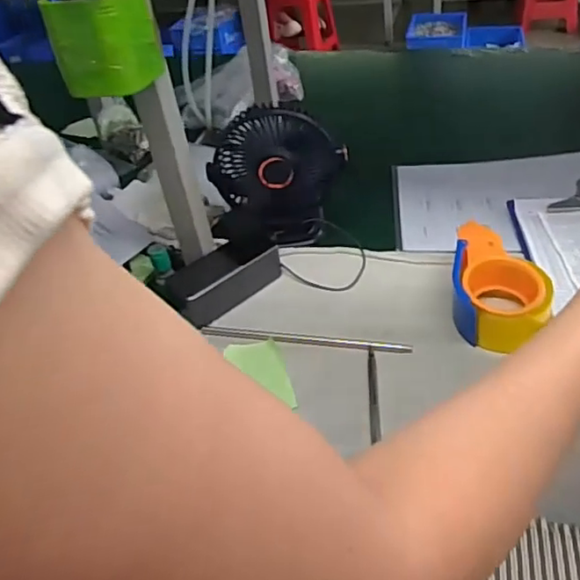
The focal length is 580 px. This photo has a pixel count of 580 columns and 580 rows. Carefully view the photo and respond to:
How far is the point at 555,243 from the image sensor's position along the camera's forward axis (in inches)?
26.56

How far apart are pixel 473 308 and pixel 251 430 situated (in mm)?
456

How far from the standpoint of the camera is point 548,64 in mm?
1234

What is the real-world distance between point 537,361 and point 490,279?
335 mm

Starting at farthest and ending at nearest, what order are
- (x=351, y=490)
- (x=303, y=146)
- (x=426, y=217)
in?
(x=426, y=217) > (x=303, y=146) > (x=351, y=490)

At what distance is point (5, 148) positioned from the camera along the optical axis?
0.080 metres

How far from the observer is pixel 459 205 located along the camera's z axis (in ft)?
2.592

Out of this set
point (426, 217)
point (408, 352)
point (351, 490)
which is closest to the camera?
point (351, 490)

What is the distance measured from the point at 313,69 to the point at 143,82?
2.792 ft

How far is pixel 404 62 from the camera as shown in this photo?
4.193 ft

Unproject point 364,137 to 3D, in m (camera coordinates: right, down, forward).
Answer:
(0.182, -0.374, 1.355)

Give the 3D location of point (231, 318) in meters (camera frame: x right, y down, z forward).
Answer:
(-0.066, 0.028, 0.690)

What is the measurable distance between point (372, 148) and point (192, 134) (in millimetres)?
504

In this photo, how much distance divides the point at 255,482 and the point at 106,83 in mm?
418

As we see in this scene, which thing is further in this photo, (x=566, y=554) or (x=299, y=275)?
(x=299, y=275)

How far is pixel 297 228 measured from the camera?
2.487ft

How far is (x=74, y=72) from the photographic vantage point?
1.582ft

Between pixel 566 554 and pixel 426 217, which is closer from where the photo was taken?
pixel 566 554

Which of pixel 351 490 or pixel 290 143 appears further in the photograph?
pixel 290 143

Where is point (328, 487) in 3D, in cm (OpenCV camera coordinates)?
(1.2, 5.6, 18.0)

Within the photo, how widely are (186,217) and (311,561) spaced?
528mm

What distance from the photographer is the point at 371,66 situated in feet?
4.217

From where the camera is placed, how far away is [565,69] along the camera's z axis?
1.228 metres
